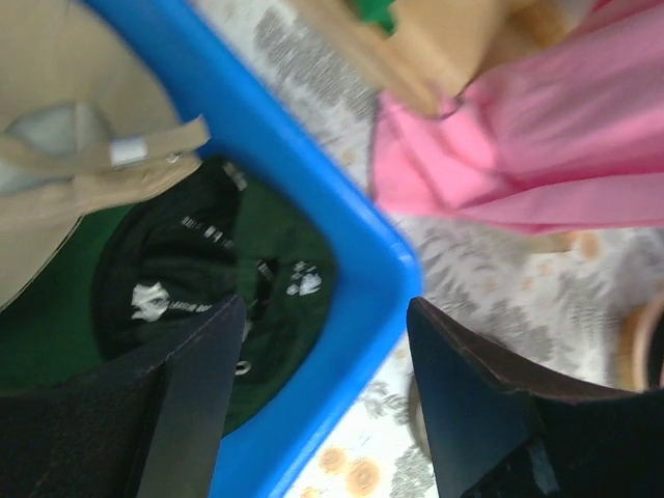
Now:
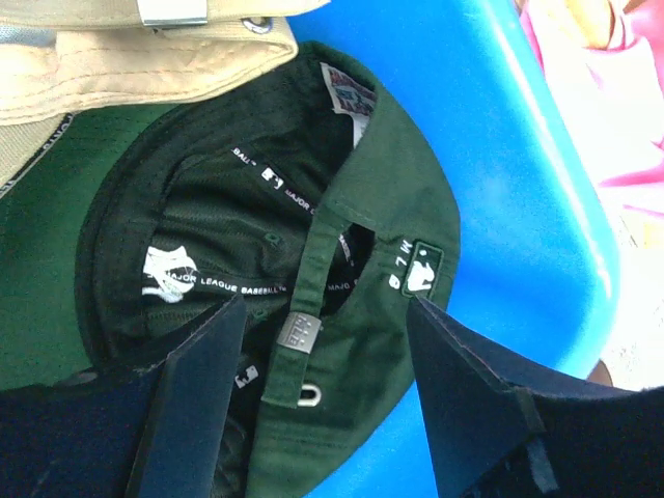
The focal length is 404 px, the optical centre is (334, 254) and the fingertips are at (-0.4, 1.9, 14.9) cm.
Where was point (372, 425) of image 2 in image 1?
[280, 380]
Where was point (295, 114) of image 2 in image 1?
[215, 194]
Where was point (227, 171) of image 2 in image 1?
[181, 233]
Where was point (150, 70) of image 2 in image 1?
[122, 187]
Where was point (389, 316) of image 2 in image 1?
[289, 313]
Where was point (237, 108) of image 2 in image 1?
[178, 196]
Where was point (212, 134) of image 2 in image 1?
[167, 212]
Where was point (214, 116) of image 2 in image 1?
[165, 202]
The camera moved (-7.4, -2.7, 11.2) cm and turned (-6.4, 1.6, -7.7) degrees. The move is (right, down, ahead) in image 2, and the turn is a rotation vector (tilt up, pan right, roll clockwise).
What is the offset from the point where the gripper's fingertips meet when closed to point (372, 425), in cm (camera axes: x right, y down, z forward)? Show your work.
Match in image 1: (280, 380)
Lens distortion: small
With the camera's turn undone = (280, 380) rotated by (6.4, -1.6, 7.7) degrees = (257, 324)
Parallax in x = 257 - 372 = -115 px
Pixels from centre = 257 - 334 = -77 px
Depth = (focal length * move right - pixels from centre * move ahead) / parallax = (404 * (-7.4) - (-77) * 11.2) / (-115) = (-2989.6 - (-862.4)) / (-115) = -2127.2 / (-115) = 18.5 cm
Right of the camera = (x - centre x) * depth / focal length = (372 - 334) * 18.5 / 404 = 1.7 cm
Down from the camera = (y - centre y) * depth / focal length = (425 - 254) * 18.5 / 404 = 7.8 cm
Offset = (right, down, depth) - fingertips = (1.7, 7.8, 18.5) - (-0.4, 1.9, 14.9) = (2.1, 5.9, 3.6) cm
If I closed now, would that point be between the fingertips? no
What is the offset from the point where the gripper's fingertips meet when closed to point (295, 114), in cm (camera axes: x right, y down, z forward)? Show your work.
Match in image 1: (215, 194)
Lens distortion: small
With the camera's turn undone = (215, 194) rotated by (6.4, -1.6, 7.7) degrees = (212, 129)
Parallax in x = 212 - 295 = -83 px
Pixels from centre = 212 - 334 = -122 px
Depth = (focal length * move right - pixels from centre * move ahead) / parallax = (404 * (-7.4) - (-122) * 11.2) / (-83) = (-2989.6 - (-1366.4)) / (-83) = -1623.2 / (-83) = 19.6 cm
Right of the camera = (x - centre x) * depth / focal length = (295 - 334) * 19.6 / 404 = -1.9 cm
Down from the camera = (y - centre y) * depth / focal length = (114 - 254) * 19.6 / 404 = -6.8 cm
Offset = (right, down, depth) - fingertips = (-1.9, -6.8, 19.6) - (-0.4, 1.9, 14.9) = (-1.5, -8.7, 4.7) cm
If I closed now, would that point be between the fingertips? no
